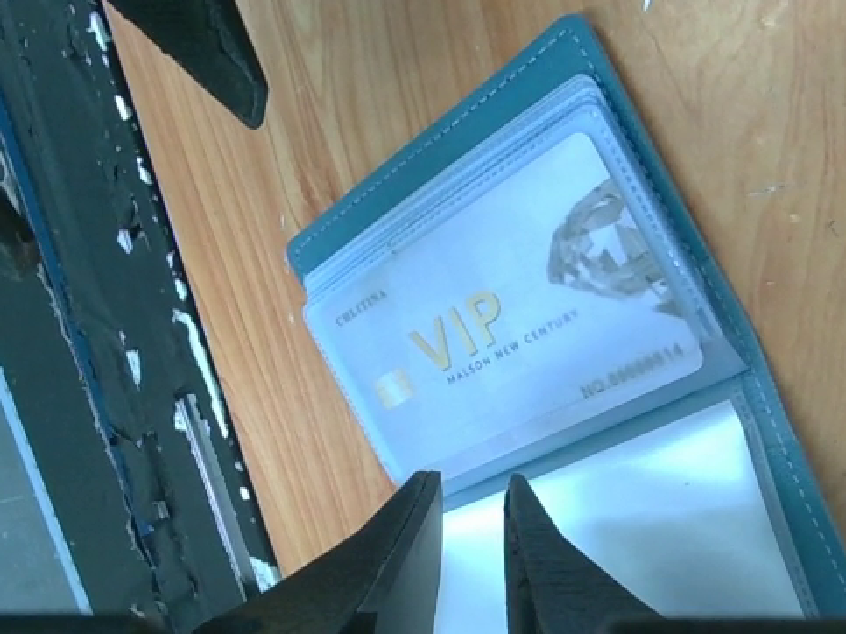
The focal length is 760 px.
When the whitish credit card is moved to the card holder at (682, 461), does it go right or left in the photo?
Right

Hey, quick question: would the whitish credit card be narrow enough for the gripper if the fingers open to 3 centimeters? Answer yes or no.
No

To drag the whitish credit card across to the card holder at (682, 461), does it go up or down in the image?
Down

